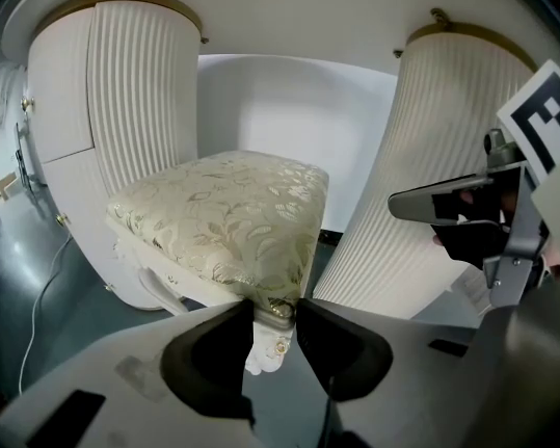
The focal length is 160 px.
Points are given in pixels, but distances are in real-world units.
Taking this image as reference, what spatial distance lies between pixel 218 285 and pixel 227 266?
0.045ft

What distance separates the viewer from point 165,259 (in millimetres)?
101

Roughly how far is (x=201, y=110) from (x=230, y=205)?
0.54 metres

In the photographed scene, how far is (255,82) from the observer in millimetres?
365

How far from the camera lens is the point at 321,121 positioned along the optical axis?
1.402 ft

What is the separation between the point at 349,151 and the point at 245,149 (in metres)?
0.34

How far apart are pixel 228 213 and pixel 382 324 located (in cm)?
12.0

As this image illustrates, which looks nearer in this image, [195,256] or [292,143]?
[195,256]

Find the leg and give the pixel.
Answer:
(266,348)

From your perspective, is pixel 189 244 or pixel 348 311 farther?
pixel 189 244

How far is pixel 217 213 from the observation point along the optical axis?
118 mm

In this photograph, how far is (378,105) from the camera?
371 millimetres

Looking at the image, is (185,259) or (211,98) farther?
(211,98)

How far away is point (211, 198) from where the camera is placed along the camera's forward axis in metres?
0.13

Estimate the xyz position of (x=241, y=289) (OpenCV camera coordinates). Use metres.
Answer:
(-0.023, 0.041, 0.091)

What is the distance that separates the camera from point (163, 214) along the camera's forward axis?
110 millimetres

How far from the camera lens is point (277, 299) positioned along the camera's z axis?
0.296 feet

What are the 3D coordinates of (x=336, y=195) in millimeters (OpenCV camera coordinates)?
(208, -104, 562)
